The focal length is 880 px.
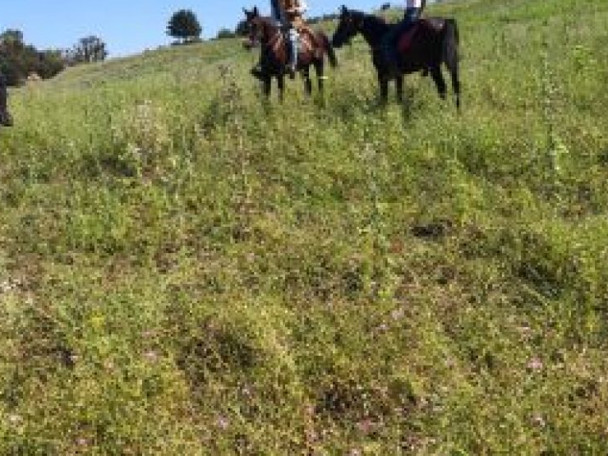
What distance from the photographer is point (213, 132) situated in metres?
12.1

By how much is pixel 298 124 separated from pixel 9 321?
5750 mm

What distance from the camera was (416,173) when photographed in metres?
9.96

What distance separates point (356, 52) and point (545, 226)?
17591 mm

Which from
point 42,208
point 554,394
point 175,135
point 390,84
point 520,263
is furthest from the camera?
point 390,84

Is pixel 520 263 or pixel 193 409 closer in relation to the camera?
pixel 193 409

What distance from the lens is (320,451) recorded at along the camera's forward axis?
5.68 metres

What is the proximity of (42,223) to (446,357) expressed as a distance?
5264 mm

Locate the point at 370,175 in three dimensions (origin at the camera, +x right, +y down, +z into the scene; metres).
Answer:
(0.72, -0.56, 9.43)

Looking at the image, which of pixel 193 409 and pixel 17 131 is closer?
pixel 193 409

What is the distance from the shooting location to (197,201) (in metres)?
9.79

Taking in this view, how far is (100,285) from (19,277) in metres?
0.99

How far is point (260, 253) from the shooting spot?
8.42 meters

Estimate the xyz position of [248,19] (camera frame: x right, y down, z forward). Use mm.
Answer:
(-932, -3508, 14810)

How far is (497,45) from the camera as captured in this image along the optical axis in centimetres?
1837

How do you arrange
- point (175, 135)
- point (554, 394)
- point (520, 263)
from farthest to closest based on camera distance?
point (175, 135) → point (520, 263) → point (554, 394)

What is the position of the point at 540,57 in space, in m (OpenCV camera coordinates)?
(3.86, -2.78, 14.36)

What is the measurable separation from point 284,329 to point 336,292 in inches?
32.8

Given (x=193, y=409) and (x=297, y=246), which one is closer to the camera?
(x=193, y=409)

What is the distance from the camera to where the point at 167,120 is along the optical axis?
1315cm

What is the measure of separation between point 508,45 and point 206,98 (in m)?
6.33

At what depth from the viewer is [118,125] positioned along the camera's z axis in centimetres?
1244

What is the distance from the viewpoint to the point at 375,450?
5642 millimetres
